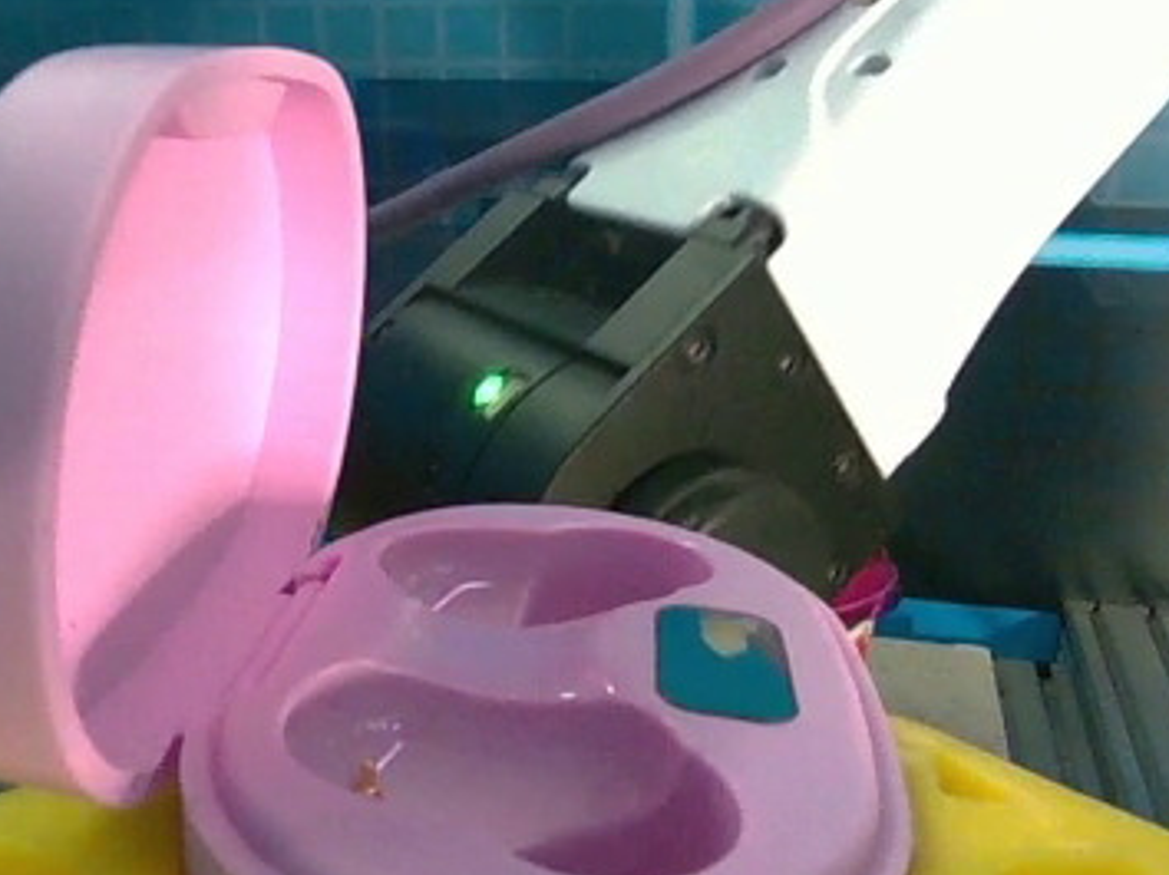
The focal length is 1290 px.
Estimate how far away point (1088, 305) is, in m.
0.689
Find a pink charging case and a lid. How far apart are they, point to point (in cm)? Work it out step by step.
Pink charging case: at (546, 810), depth ≈ 7.2 cm
Lid: at (113, 401), depth ≈ 8.2 cm
Offset across the image ≈ 3.5 cm
Depth offset = 8.2 − 7.2 = 1.0 cm
Total distance = √(offset across the image² + depth offset²) = √(3.5² + 1.0²) = 3.6 cm
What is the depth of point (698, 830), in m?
0.068
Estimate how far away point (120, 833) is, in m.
0.073
